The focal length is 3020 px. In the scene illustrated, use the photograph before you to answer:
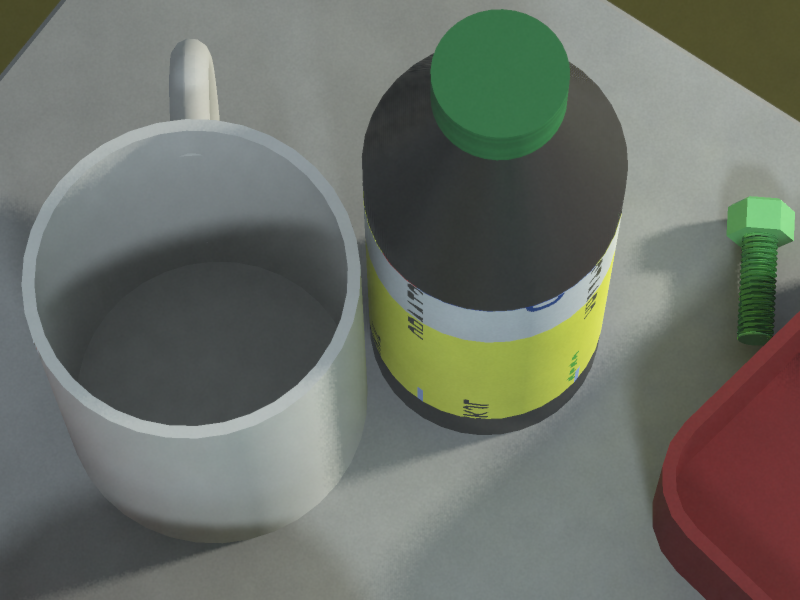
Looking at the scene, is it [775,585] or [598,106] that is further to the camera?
[775,585]

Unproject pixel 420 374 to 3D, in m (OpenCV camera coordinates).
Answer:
(0.005, 0.019, 0.765)

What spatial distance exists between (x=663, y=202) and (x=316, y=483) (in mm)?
127

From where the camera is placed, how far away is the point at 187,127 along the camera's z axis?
72.3 centimetres

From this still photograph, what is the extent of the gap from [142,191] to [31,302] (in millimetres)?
56

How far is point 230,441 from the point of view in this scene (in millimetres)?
704

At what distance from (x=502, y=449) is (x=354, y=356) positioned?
81mm

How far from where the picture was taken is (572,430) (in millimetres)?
799

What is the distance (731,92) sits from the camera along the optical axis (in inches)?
32.68

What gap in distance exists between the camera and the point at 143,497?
0.759 m

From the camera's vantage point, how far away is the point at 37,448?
798 millimetres

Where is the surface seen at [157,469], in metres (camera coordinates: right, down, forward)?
(-0.058, 0.041, 0.727)

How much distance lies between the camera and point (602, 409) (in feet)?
2.626

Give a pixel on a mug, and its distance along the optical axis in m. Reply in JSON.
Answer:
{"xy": [201, 320], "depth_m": 0.805}

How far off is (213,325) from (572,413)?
98 millimetres

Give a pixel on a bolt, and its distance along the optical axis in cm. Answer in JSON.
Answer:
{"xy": [758, 261], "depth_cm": 80.1}

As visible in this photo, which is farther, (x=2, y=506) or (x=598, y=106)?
(x=2, y=506)

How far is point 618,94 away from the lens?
830mm

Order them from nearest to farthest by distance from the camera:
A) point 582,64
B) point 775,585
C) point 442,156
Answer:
point 442,156 < point 775,585 < point 582,64
